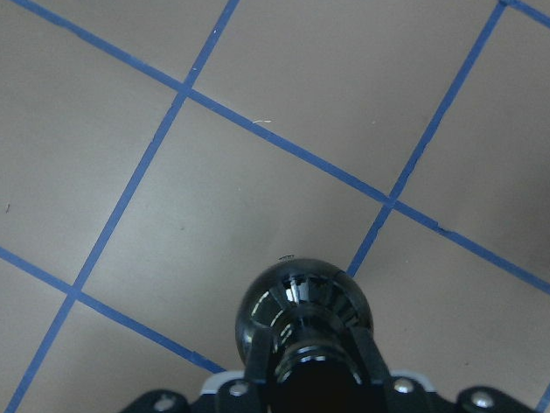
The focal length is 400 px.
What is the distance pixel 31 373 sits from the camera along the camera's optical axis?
427 mm

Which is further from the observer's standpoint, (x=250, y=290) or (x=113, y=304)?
(x=113, y=304)

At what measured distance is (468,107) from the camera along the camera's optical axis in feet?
1.349

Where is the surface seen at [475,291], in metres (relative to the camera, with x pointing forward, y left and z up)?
(0.415, -0.207, -0.088)

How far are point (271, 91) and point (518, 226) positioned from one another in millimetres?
290

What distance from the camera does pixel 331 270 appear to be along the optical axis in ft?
0.700

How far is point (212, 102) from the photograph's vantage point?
41.7cm

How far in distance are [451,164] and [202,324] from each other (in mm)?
305

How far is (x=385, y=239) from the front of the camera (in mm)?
416

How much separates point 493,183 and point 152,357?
15.61 inches

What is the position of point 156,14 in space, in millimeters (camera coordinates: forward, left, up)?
(416, 121, 197)

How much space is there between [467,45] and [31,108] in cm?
45.4

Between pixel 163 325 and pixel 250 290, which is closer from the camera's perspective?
pixel 250 290

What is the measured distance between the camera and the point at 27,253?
0.425 meters

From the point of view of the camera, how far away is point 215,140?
41.8 centimetres

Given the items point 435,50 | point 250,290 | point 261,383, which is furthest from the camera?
point 435,50

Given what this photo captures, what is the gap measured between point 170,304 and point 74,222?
0.432 feet

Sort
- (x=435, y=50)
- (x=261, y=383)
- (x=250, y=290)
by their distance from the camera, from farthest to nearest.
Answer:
(x=435, y=50)
(x=250, y=290)
(x=261, y=383)

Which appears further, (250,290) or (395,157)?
(395,157)

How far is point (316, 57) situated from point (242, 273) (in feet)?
0.771

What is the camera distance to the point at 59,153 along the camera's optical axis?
1.384 feet

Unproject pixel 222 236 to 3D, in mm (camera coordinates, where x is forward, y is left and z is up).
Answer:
(420, 54, -31)

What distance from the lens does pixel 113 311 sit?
42.4 cm
